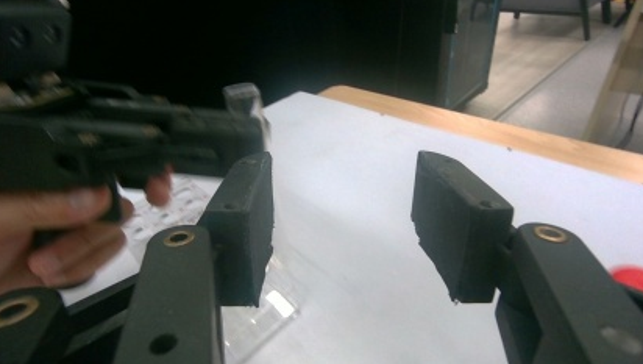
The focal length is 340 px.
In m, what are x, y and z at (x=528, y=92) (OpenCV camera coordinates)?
(1.302, -0.561, 2.135)

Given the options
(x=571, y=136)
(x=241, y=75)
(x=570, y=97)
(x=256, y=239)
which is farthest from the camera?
(x=570, y=97)

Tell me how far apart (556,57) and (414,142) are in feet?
9.25

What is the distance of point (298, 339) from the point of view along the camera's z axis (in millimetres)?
264

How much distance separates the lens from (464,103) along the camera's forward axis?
1.91 meters

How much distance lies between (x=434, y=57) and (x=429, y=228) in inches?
61.38

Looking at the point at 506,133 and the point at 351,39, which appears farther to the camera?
the point at 351,39

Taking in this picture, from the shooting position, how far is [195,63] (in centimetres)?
103.1

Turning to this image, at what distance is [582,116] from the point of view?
1831mm

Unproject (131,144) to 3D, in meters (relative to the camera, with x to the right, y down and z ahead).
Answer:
(-0.075, -0.015, 0.133)

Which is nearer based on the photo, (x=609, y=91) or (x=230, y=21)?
(x=230, y=21)

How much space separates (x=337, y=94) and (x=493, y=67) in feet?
7.64

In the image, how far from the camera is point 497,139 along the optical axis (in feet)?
1.61

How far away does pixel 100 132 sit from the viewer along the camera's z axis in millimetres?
131

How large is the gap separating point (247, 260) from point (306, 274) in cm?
24.9

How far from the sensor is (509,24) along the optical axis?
3.45m

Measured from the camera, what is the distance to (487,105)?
2.05 meters

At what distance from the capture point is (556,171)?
15.37 inches

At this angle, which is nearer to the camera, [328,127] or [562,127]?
[328,127]

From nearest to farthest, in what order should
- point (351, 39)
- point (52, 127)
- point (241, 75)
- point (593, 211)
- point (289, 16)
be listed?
point (52, 127)
point (593, 211)
point (241, 75)
point (289, 16)
point (351, 39)

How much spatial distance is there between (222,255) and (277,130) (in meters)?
0.49

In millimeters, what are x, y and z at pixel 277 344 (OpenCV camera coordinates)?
(-35, 126, 263)

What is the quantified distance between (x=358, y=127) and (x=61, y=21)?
0.41 m
